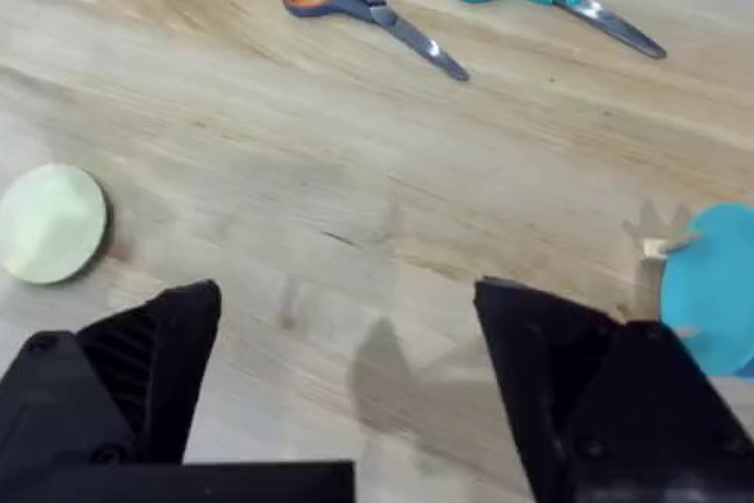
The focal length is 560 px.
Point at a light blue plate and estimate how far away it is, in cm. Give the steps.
Location: (724, 272)
Edges: (722, 204), (722, 373)
Apparent size = 373 − 204 = 169 px
Actual size ≈ 11.0 cm
Distance from the camera = focal length × actual size / apparent size = 560 × 11.0 / 169 = 36.4 cm
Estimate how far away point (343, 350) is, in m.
0.464
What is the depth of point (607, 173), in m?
0.458
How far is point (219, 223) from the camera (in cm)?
50.3
